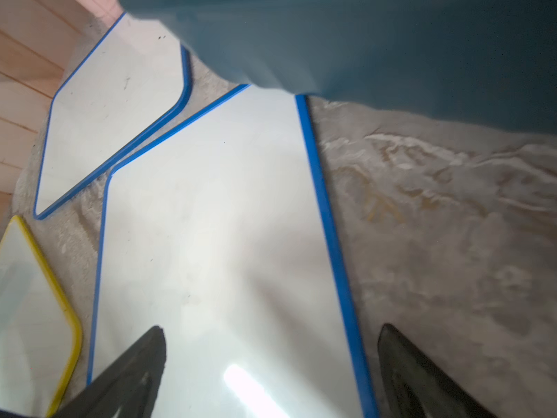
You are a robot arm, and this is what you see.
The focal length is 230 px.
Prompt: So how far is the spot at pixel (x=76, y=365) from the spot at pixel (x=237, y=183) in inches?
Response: 8.1 inches.

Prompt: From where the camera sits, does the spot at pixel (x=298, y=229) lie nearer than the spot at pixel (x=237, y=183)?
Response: Yes.

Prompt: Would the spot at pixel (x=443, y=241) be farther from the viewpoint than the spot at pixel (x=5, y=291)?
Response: No.

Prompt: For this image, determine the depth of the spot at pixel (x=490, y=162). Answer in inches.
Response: 3.8 inches.

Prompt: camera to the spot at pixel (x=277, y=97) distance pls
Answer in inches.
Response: 6.0 inches.

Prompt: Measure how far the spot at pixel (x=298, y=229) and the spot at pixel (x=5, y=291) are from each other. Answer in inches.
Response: 16.6 inches.

